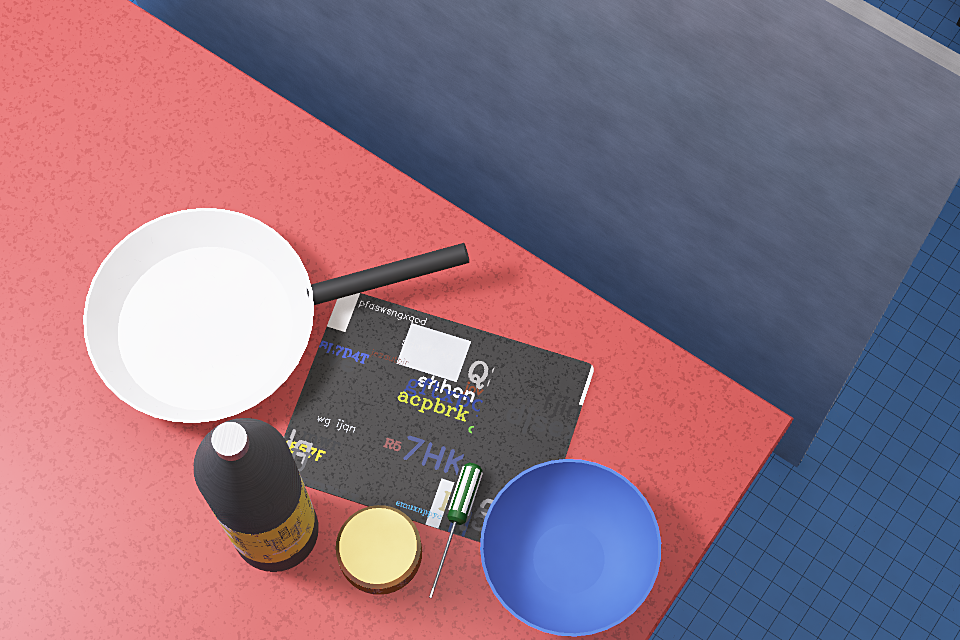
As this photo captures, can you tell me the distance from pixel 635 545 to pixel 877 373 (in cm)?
115.4

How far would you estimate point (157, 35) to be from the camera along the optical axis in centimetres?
195.9

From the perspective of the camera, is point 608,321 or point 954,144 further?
point 608,321

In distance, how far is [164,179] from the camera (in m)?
1.893

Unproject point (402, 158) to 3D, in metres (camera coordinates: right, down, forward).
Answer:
(-0.119, -0.248, 2.640)

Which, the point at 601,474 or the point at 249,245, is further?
the point at 249,245

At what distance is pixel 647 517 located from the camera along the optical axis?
169.5 cm

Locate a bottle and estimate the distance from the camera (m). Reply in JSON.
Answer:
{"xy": [257, 493], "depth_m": 1.505}

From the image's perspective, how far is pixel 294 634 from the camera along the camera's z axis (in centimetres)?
170.9

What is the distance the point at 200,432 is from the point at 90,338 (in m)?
0.150

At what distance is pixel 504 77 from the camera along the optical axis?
85.93 inches

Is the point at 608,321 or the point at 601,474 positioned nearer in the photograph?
the point at 601,474

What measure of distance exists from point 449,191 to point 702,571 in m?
0.701

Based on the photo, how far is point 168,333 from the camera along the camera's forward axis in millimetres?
1823

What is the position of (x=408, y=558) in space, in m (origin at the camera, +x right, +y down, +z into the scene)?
(-0.071, 0.236, 1.699)

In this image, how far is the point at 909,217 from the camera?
72.94 inches

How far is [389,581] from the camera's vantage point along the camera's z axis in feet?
5.549

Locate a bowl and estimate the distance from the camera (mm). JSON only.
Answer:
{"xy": [570, 547], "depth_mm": 1730}

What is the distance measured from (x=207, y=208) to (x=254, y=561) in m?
0.387
